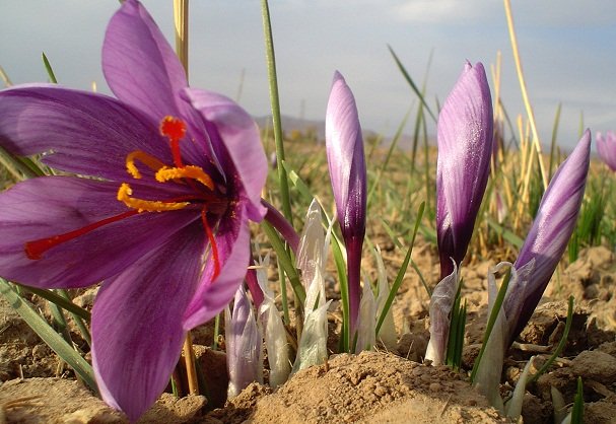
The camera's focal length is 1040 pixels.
### The purple crocus flower at pixel (x=347, y=181) — how long is it? Use inches. Just the number.
2.3

### bigger one? the green grass blade at pixel (x=401, y=270) vs the saffron flower at pixel (x=535, y=264)
saffron flower

### For a two-finger grasp, how wide is the yellow anther at pixel (x=146, y=203)? Use inches. Just the number.
0.1

### From this vantage point, how far off is the saffron flower at pixel (x=535, y=264)? Use inches. Just the number.
9.0

### Looking at the saffron flower at pixel (x=535, y=264), how wide is it? Use inches. Just the number.
0.5

